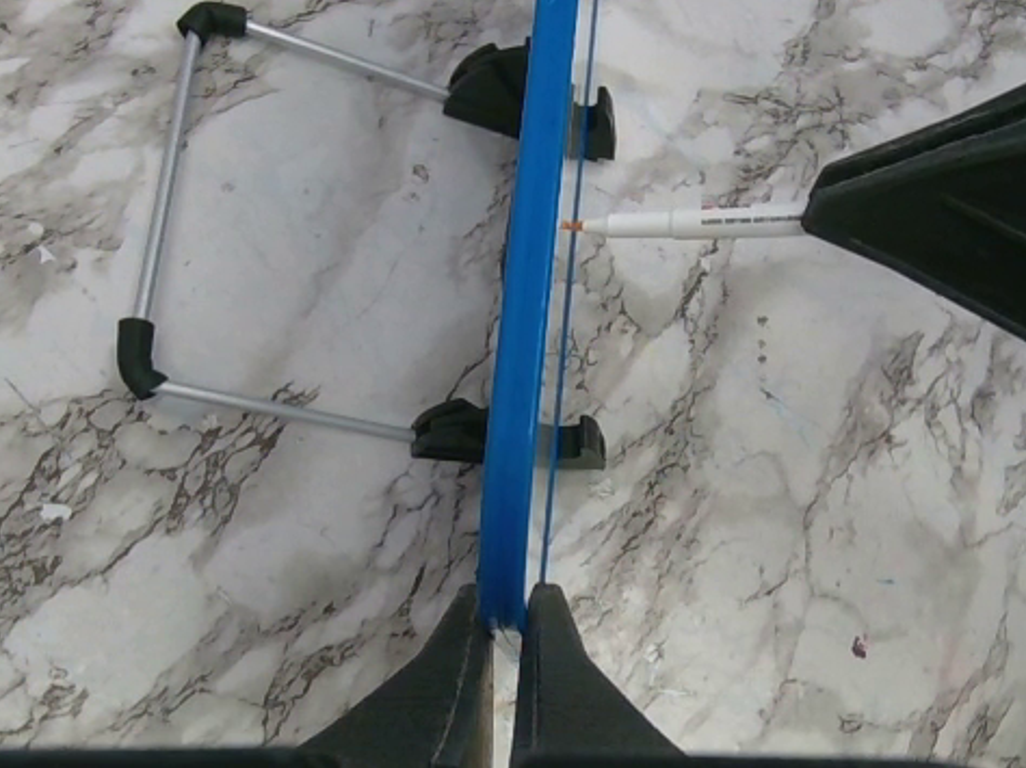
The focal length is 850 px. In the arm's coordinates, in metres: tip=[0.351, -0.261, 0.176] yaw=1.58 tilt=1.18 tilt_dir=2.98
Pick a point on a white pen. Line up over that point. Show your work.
White pen: at (758, 221)
Going straight down, the gripper lands at: (356, 666)
Offset right in the image ≈ 0.094 m
Offset up in the image ≈ 0.127 m
Image right, in the arm's axes = (cos(yaw), sin(yaw)) = (cos(1.58), sin(1.58)) = (-0.009, 1.000)
Image up, in the arm's axes = (-sin(yaw), cos(yaw)) = (-1.000, -0.009)
Move = offset right × image right + offset up × image up = 0.094 × (-0.009, 1.000) + 0.127 × (-1.000, -0.009) = (-0.128, 0.093) m
Target = tip + move = (0.351, -0.261) + (-0.128, 0.093) = (0.223, -0.168) m
Length of the move = √((-0.128)² + 0.093²) = 0.158 m
Lined up before the move (within 0.02 m)? 0.158 ≥ 0.02, so no
